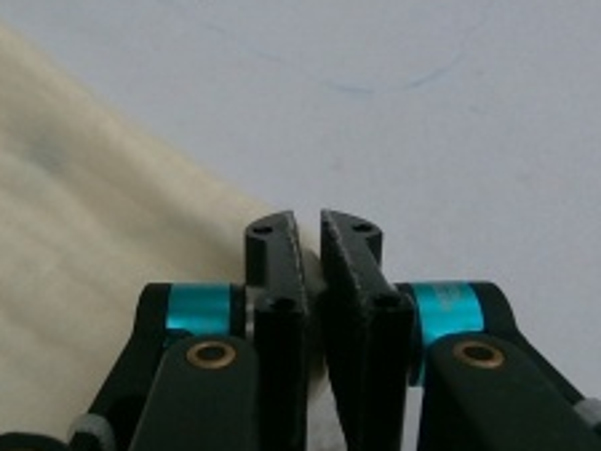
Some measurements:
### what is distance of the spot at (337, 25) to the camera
0.180m

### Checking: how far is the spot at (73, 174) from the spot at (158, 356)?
0.066m

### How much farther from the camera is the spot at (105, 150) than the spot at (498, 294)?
0.037m

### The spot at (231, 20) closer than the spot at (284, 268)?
No

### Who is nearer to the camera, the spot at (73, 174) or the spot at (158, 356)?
The spot at (158, 356)

